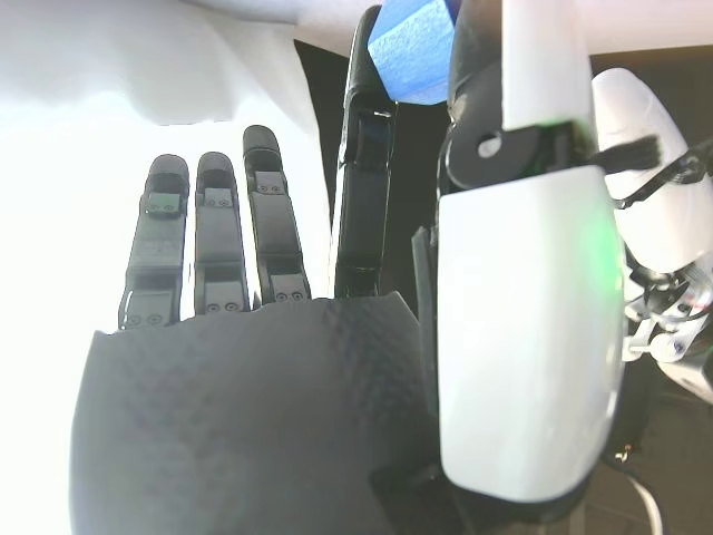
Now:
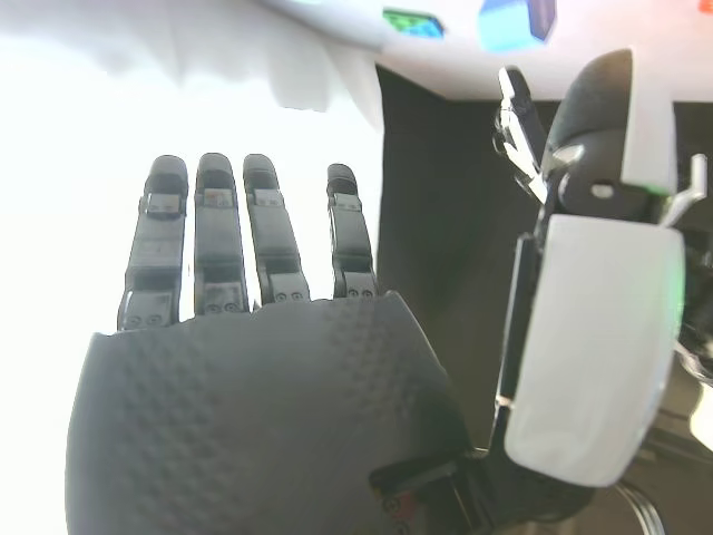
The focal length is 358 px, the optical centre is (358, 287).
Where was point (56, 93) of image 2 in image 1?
out of view
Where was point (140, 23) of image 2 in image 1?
out of view
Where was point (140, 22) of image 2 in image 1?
out of view
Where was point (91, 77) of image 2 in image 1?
out of view
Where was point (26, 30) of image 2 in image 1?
out of view
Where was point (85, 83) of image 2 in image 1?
out of view
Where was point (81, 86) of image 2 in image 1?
out of view
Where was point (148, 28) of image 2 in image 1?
out of view
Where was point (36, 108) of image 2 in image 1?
out of view
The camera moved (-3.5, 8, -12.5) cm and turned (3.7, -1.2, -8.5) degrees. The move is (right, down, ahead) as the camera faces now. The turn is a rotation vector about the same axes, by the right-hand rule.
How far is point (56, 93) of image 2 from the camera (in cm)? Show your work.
Same point in image 1: out of view, so can't triangulate
Depth by eye ≈ 28.8 cm
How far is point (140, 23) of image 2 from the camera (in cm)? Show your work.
Same point in image 1: out of view, so can't triangulate
Depth by eye ≈ 32.1 cm
